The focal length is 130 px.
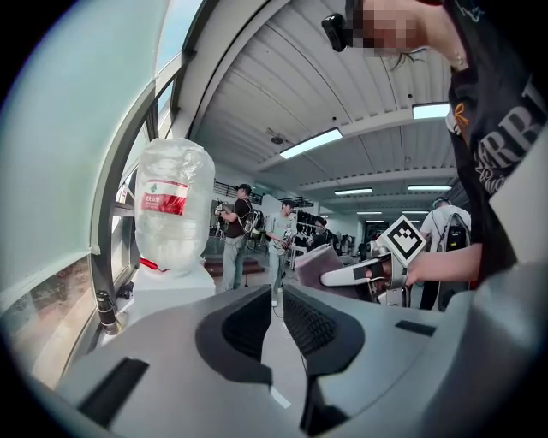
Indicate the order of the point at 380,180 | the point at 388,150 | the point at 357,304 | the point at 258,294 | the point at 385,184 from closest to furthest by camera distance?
the point at 357,304 → the point at 258,294 → the point at 388,150 → the point at 380,180 → the point at 385,184

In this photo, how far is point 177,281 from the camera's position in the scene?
35.3 centimetres

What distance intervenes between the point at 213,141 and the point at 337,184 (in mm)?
3480

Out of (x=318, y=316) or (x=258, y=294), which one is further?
(x=258, y=294)

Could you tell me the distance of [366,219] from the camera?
448.2 centimetres

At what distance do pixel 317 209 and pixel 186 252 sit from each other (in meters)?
4.471

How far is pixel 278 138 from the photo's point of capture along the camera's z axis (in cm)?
182.7

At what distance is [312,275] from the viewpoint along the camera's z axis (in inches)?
8.70

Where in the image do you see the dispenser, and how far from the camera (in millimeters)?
[170,281], 333 millimeters

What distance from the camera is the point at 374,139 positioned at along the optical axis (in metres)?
1.739

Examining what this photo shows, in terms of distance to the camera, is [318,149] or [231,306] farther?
[318,149]

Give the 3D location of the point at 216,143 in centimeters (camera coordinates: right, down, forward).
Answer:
(-135.7, -176.0, 252.8)

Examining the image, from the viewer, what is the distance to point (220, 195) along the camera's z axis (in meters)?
3.922

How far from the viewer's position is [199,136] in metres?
2.271

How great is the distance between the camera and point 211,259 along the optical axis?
275.5cm

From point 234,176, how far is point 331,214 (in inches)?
153.53

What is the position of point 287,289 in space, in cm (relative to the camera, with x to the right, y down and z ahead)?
(0.9, 5.7, 9.9)

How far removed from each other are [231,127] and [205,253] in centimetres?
295.7
